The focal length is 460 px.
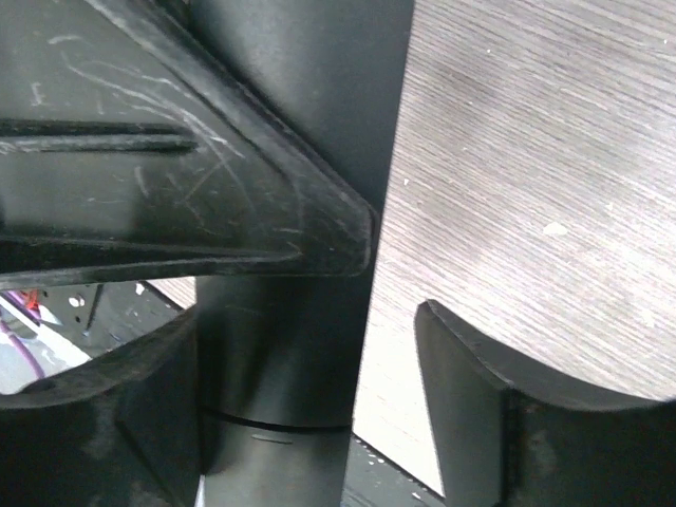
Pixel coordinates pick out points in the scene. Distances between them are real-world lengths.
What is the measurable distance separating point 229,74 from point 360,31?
0.074 feet

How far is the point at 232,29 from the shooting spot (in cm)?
7.4

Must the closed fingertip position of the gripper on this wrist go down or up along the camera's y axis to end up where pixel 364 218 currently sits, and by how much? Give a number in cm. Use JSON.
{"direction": "up", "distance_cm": 2.4}

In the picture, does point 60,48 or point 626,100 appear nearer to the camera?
point 60,48

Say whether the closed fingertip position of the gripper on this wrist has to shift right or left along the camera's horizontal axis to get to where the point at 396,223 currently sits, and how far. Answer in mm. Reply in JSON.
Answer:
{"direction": "right", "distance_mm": 40}

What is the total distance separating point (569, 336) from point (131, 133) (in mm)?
250

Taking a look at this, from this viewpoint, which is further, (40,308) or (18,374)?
(18,374)

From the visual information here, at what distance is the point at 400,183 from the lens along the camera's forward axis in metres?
0.265

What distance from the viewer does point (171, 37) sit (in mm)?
69

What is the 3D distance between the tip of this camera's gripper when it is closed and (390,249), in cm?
13.5

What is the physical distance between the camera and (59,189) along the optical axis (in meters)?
0.079

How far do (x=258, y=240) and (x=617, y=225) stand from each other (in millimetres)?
215

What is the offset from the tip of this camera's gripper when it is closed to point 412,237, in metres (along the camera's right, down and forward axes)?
(0.049, -0.027, 0.121)

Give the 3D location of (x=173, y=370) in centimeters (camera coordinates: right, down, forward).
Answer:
(-3.4, 2.4, 9.5)

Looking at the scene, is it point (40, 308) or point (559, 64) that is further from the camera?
point (40, 308)

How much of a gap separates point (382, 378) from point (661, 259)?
0.172 m

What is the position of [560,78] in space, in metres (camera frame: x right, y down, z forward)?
(0.108, -0.085, 0.223)

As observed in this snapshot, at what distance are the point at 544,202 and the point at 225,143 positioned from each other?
0.681ft

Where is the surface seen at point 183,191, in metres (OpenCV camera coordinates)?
(-0.027, -0.011, 0.079)

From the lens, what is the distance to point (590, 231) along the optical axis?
0.235m

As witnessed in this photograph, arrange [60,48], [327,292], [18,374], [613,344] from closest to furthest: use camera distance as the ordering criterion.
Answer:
[60,48] < [327,292] < [613,344] < [18,374]

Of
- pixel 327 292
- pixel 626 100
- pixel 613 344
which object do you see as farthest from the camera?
pixel 613 344

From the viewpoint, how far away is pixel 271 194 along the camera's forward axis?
0.079 meters

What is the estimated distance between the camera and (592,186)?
9.05 inches

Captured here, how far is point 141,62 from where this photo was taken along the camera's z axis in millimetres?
71

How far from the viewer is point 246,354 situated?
0.102 m

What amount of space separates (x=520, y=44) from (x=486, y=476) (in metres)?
0.212
